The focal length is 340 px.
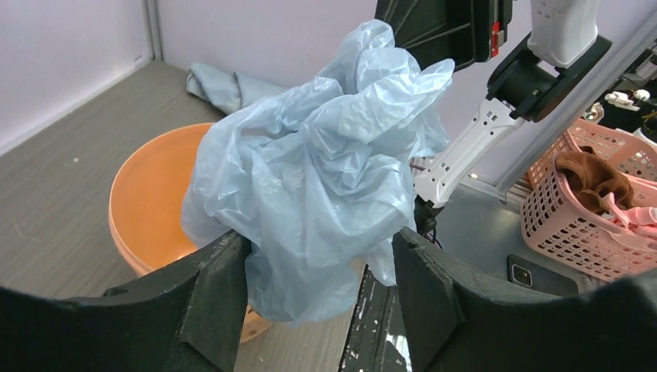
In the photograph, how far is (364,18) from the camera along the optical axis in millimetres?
725

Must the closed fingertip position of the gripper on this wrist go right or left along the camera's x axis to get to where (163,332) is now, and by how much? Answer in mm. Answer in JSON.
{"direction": "left", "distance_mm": 31}

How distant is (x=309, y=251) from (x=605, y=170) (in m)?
0.878

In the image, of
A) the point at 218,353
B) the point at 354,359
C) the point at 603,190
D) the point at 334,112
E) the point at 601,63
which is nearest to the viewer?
the point at 218,353

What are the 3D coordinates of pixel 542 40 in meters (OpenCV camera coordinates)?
(0.269, -0.185, 0.416)

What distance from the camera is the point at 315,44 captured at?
2.610 feet

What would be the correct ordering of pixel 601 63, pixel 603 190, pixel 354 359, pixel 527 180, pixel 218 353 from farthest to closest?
1. pixel 527 180
2. pixel 603 190
3. pixel 601 63
4. pixel 354 359
5. pixel 218 353

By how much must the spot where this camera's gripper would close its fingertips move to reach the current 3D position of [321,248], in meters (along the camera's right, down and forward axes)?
(0.000, 0.004, -0.026)

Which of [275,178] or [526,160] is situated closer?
[275,178]

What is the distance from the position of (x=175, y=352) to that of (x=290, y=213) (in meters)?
0.061

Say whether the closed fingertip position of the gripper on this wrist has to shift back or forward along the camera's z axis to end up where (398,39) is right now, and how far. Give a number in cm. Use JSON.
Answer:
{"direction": "forward", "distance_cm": 3.7}

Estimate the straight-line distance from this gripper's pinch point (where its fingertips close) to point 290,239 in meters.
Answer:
0.030

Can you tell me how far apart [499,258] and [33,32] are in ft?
3.392

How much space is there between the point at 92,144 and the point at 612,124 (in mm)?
1536

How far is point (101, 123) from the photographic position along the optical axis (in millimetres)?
718

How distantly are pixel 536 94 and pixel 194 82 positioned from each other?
2.422 ft

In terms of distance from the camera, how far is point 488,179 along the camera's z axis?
35.18 inches

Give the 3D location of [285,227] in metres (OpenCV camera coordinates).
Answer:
(-0.016, 0.014, 0.122)

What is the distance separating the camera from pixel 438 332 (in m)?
0.088

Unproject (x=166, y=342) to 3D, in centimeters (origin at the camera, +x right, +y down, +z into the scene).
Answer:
(-3.3, 3.2, 6.8)

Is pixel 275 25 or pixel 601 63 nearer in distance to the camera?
pixel 601 63

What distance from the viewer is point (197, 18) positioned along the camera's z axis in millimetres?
840

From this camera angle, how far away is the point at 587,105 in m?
0.682

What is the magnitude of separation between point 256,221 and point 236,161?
0.078 ft

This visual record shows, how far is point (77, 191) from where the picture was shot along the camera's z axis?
0.599 m

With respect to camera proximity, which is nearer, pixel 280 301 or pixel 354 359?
pixel 280 301

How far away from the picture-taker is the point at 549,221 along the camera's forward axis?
70.8 centimetres
